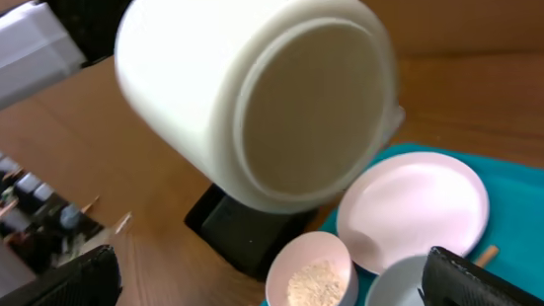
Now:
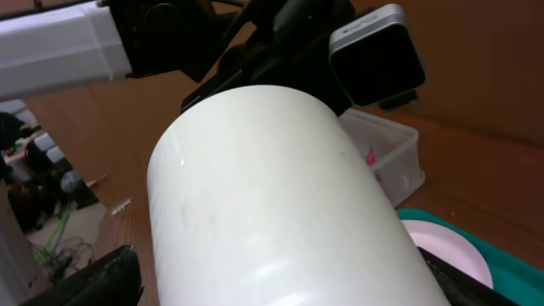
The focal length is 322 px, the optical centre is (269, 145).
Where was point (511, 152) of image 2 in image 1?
[481, 66]
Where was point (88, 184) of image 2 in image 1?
[83, 210]
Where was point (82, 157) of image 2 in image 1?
[71, 183]
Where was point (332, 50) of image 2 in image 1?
moved
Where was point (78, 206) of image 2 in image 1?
[85, 238]
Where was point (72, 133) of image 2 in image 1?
[53, 164]
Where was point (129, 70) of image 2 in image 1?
moved
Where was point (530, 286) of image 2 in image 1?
[522, 184]
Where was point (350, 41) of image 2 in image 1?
moved
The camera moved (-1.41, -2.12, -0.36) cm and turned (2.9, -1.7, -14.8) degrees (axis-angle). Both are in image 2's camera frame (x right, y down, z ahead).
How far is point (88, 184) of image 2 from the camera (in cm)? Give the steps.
In image 1: (83, 210)
Lens distortion: small
Without the rotation = (83, 210) rotated by (-2.9, 1.7, 14.8) degrees = (82, 177)
Parallax in y = 177 − 184 = -7 px, too small to triangulate
Depth ≈ 95.1 cm
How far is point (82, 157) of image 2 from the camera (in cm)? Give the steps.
In image 1: (71, 183)
Lens distortion: small
Without the rotation = (71, 183) rotated by (-2.9, 1.7, 14.8) degrees = (78, 149)
Parallax in y = 149 − 157 = -8 px, too small to triangulate
Depth ≈ 91.7 cm
